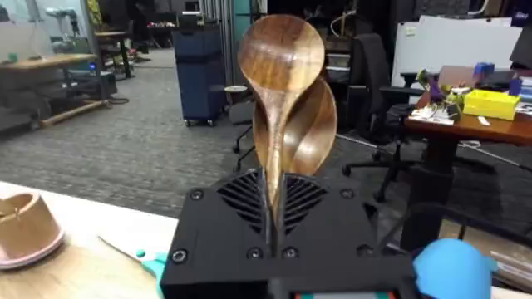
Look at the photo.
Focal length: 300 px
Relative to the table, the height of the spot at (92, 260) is 0 millimetres.
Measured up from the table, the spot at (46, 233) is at 28 millimetres.
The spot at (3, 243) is 32 millimetres above the table.
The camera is 267 millimetres above the table.
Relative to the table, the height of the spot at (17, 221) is 57 millimetres.
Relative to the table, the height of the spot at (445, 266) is 89 millimetres.
